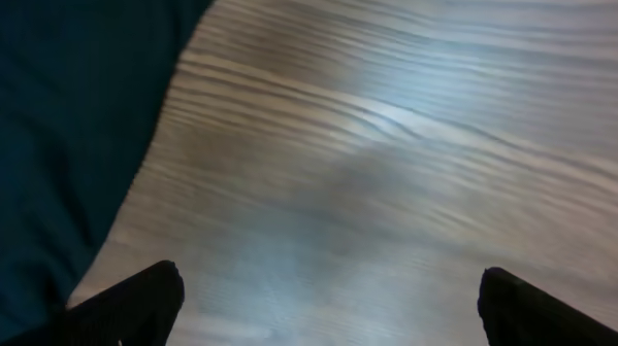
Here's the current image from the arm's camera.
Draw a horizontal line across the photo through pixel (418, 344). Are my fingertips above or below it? Above.
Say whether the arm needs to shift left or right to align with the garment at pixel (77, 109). Left.
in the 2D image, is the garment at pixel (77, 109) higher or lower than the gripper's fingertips Higher.
